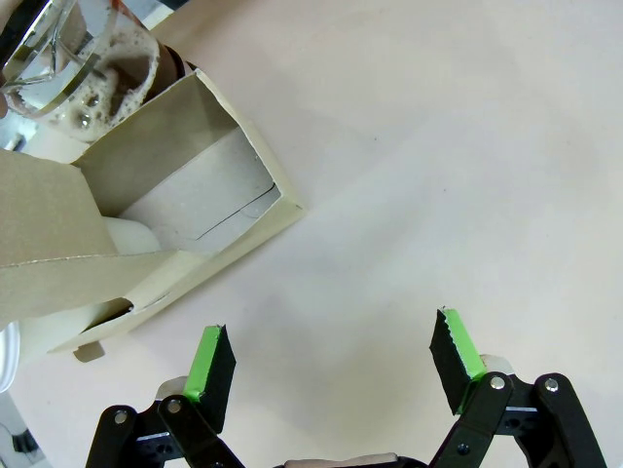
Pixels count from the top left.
The estimated depth of pixel 97,107 from the camera is seven inches.
The estimated depth of the carrier at 196,209 from the camera is ten inches.
The distance from the camera to pixel 399,337 comes out to nine inches.
